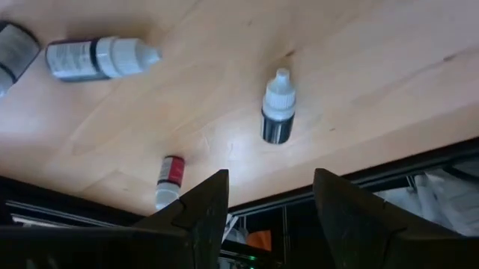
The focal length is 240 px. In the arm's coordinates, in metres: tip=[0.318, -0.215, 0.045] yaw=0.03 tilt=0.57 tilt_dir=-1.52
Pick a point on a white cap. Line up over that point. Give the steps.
White cap: pixel (125, 56)
Where the gripper would land: (258, 110)
Gap right in the picture: about -0.057 m
Gap up in the picture: about 0.041 m
Picture right, in the arm's axes = (cos(yaw), sin(yaw)) = (cos(0.03), sin(0.03)) = (1.000, 0.030)
Picture up, in the arm's axes = (-sin(yaw), cos(yaw)) = (-0.030, 1.000)
Move = gap right * picture right + gap up * picture up = -0.057 * (1.000, 0.030) + 0.041 * (-0.030, 1.000) = (-0.058, 0.039) m
New position = tip + move = (0.318, -0.215) + (-0.058, 0.039) = (0.260, -0.176) m
Distance to move = sqrt((-0.058)^2 + 0.039^2) = 0.070 m
Lined up already (within 0.02 m)? 0.070 >= 0.02, so no
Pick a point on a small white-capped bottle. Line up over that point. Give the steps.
Small white-capped bottle: pixel (105, 58)
Where the gripper would land: (258, 110)
Gap right in the picture: about -0.065 m
Gap up in the picture: about 0.041 m
Picture right, in the arm's axes = (cos(yaw), sin(yaw)) = (cos(0.03), sin(0.03)) = (1.000, 0.030)
Picture up, in the arm's axes = (-sin(yaw), cos(yaw)) = (-0.030, 1.000)
Move = gap right * picture right + gap up * picture up = -0.065 * (1.000, 0.030) + 0.041 * (-0.030, 1.000) = (-0.066, 0.039) m
New position = tip + move = (0.318, -0.215) + (-0.066, 0.039) = (0.252, -0.176) m
Distance to move = sqrt((-0.066)^2 + 0.039^2) = 0.077 m
Lined up already (within 0.02 m)? 0.077 >= 0.02, so no
